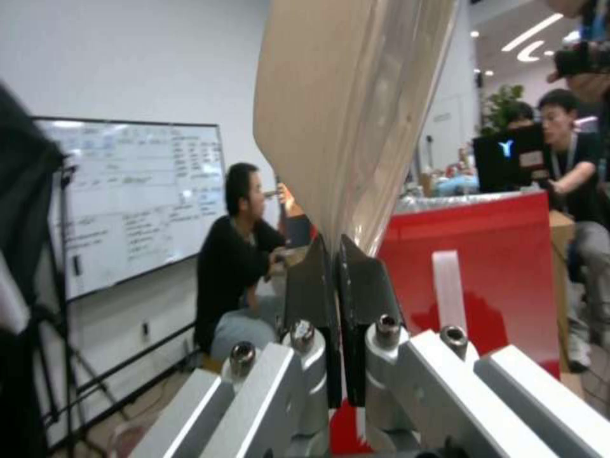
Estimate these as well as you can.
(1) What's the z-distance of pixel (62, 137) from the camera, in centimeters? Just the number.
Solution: 193.0
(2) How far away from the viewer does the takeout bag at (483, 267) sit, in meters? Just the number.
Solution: 0.302
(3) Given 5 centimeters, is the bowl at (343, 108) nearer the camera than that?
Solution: No.
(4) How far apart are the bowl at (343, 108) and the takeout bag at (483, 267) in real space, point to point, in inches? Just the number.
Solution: 9.5
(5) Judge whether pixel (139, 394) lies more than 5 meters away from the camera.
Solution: No.
